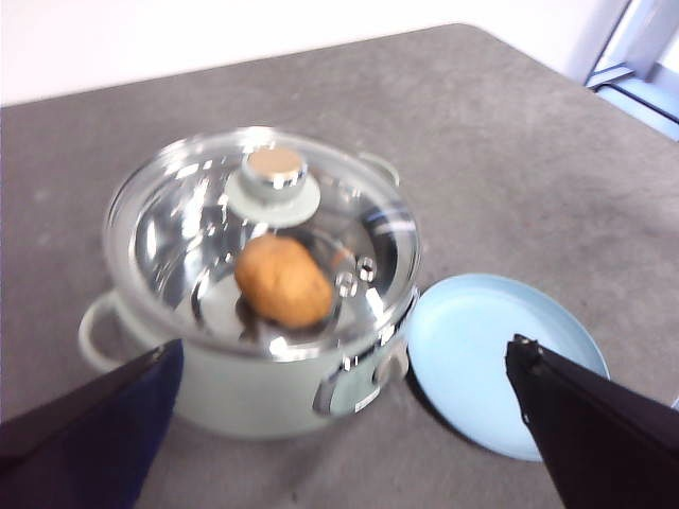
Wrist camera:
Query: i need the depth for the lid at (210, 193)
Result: 16.9 inches
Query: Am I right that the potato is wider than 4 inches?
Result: nope
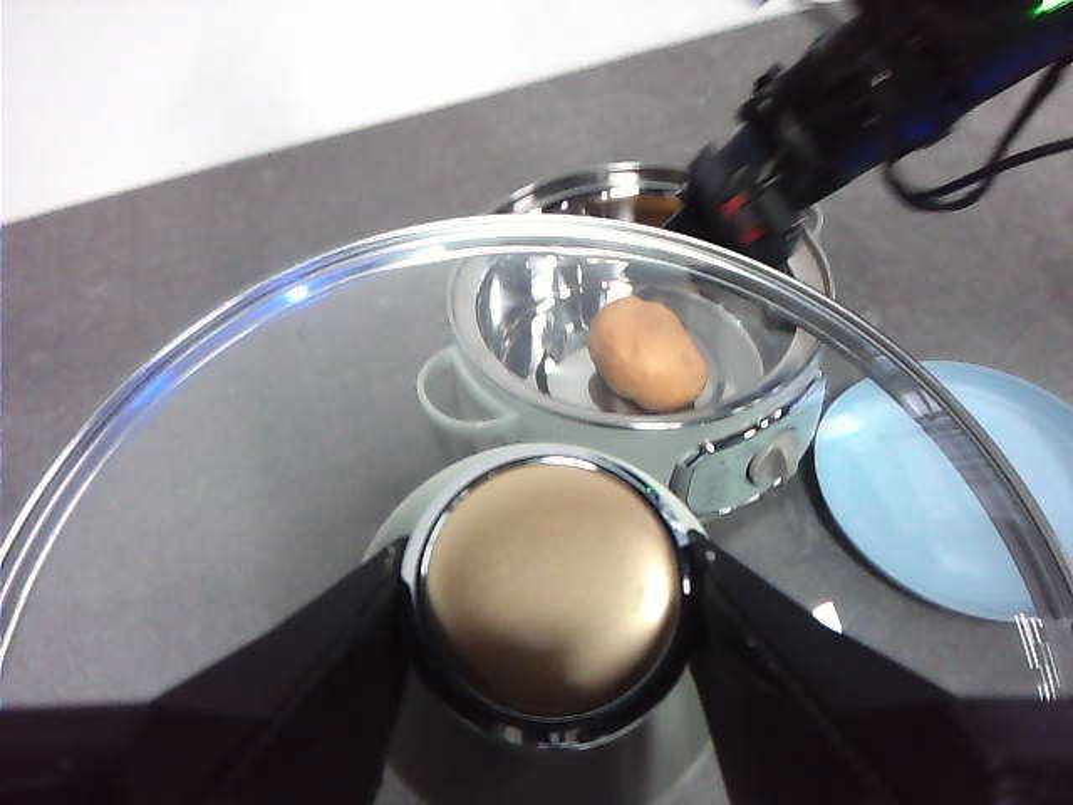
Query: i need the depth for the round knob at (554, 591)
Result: 4.1 inches
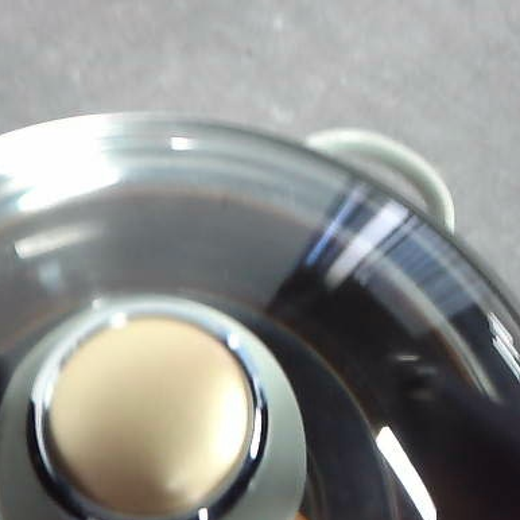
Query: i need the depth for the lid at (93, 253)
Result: 8.8 inches
